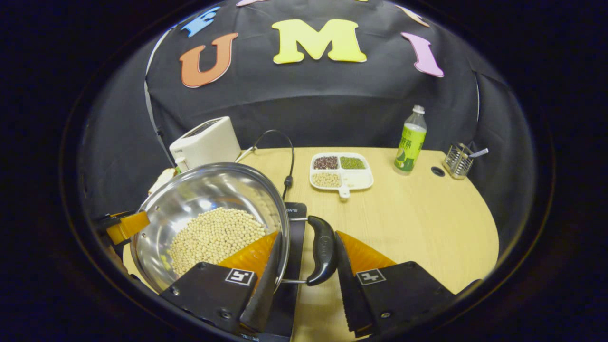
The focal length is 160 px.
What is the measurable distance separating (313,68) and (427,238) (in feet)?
2.186

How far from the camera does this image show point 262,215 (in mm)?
202

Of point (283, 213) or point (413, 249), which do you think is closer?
point (283, 213)

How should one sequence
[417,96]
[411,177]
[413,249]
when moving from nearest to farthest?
[413,249] < [411,177] < [417,96]

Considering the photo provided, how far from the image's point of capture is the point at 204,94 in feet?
1.429

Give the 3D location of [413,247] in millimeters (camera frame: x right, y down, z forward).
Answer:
(197, 150, 196)

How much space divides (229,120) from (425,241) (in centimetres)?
62.3

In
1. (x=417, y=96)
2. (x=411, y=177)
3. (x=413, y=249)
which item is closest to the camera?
(x=413, y=249)

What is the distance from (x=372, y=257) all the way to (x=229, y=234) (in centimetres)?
19.0

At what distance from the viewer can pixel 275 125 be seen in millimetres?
579

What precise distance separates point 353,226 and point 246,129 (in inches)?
22.42

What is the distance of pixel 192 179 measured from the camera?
21.4 cm

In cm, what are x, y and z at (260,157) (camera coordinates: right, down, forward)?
(-14.8, -6.6, 48.8)

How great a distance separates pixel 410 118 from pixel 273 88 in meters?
0.477

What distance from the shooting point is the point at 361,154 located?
466 mm

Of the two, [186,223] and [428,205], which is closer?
[186,223]

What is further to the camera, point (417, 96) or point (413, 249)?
point (417, 96)

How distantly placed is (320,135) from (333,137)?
0.055 meters

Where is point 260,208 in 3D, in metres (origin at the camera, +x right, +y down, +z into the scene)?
(-0.064, 0.053, 0.206)

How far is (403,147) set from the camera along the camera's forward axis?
1.095 feet

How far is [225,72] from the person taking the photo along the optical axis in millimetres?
401

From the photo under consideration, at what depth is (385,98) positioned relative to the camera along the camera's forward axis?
46.9 centimetres

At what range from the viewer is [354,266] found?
0.080m
